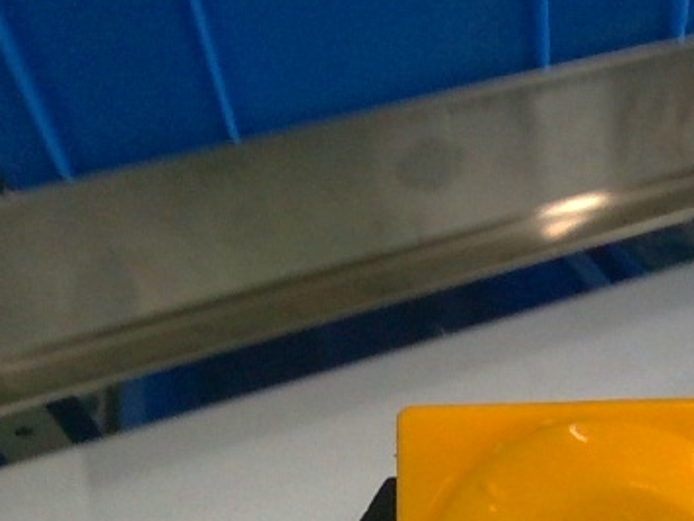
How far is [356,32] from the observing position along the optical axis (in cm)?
32.2

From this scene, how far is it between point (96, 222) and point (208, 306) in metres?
0.068

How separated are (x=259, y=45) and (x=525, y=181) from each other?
13.1cm

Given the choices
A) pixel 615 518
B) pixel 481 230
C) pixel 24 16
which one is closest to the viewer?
pixel 615 518

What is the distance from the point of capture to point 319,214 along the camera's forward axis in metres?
0.349

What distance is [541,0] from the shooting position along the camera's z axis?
0.322 metres

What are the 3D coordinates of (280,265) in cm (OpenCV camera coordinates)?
(-2.8, 0.3, 35.9)

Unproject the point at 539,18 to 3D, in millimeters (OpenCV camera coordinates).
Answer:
(80, -101, 327)

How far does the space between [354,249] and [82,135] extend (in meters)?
0.119

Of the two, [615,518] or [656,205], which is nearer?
[615,518]

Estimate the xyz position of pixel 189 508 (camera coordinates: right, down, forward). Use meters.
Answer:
(-0.081, 0.130, 0.414)

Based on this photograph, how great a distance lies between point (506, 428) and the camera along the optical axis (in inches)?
2.86

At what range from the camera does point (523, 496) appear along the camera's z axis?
0.061 meters

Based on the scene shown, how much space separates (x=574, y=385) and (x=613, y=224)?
94 millimetres

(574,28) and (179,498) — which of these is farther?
(179,498)

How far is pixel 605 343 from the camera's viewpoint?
0.436m

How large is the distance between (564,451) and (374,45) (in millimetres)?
281

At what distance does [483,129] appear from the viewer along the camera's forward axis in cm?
34.2

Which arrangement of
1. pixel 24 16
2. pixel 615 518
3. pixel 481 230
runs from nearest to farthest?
pixel 615 518
pixel 24 16
pixel 481 230

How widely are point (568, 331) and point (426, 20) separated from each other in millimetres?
210

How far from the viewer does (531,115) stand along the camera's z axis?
0.342 meters

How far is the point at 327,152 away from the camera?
334 millimetres

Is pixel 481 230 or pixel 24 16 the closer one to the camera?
pixel 24 16
